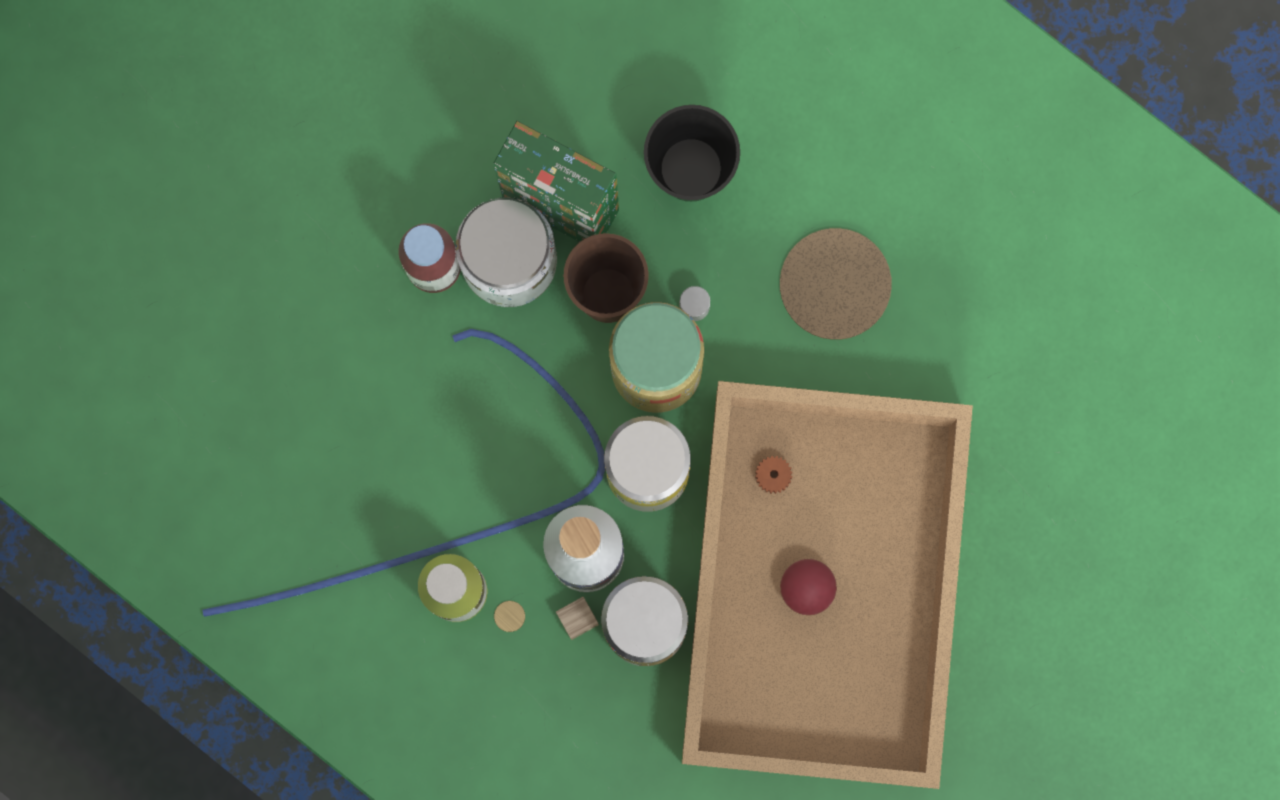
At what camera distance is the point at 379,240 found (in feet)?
8.960

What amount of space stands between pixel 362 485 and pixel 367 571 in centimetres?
7.0

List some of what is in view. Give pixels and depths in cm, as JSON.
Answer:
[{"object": "cylinder", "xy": [695, 302], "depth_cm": 269.4}, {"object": "cup", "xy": [692, 152], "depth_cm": 273.3}]

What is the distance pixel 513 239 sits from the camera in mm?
2630

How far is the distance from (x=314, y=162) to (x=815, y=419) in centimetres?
45.8

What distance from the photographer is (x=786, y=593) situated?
8.736 ft

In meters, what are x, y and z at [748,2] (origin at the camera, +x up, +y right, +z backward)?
(0.325, 0.089, -2.749)

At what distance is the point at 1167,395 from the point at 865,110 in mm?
336

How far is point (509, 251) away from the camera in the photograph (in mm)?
2629

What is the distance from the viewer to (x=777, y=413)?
106.77 inches

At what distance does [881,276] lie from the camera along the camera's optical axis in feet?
8.930

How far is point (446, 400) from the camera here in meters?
2.718

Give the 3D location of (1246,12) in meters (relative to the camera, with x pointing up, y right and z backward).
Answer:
(0.407, 0.637, -3.537)

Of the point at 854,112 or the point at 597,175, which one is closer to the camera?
the point at 597,175

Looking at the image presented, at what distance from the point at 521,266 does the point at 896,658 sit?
43.5 centimetres

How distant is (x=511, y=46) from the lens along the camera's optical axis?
9.012 feet
